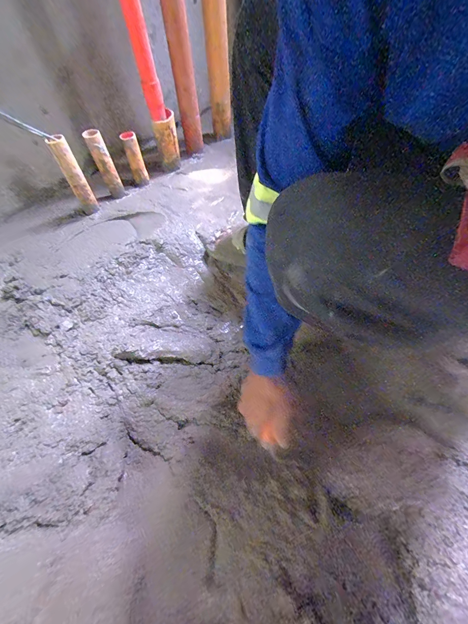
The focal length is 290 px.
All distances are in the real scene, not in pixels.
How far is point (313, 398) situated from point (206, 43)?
101.5 cm

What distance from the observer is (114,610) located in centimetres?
35.3

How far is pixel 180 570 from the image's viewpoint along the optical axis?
380mm

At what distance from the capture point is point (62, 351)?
0.564 metres

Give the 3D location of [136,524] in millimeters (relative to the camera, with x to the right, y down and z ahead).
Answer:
(-140, 304, 412)

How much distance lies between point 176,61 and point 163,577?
3.788ft

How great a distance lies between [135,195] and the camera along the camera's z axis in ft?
2.694

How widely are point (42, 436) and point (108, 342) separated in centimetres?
18.7

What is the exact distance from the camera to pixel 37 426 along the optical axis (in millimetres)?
484

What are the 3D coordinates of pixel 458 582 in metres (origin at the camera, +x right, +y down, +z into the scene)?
(0.277, 0.333, 0.355)

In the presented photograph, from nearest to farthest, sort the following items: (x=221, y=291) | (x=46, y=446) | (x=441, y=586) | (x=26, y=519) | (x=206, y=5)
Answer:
(x=441, y=586) < (x=26, y=519) < (x=46, y=446) < (x=221, y=291) < (x=206, y=5)

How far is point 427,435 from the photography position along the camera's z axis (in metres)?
0.487

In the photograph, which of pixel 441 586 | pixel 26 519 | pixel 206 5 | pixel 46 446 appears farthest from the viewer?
pixel 206 5

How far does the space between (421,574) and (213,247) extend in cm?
65.5

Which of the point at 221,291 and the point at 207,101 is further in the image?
the point at 207,101

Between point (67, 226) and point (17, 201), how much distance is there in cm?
15.7

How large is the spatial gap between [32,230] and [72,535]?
2.313ft

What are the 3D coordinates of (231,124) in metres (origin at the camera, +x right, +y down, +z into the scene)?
(-0.010, -0.651, 1.001)

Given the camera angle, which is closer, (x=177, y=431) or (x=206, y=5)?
(x=177, y=431)

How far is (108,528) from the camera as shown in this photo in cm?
40.6

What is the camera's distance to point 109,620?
13.68 inches

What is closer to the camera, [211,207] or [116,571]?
[116,571]

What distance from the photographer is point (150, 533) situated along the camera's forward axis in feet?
1.334
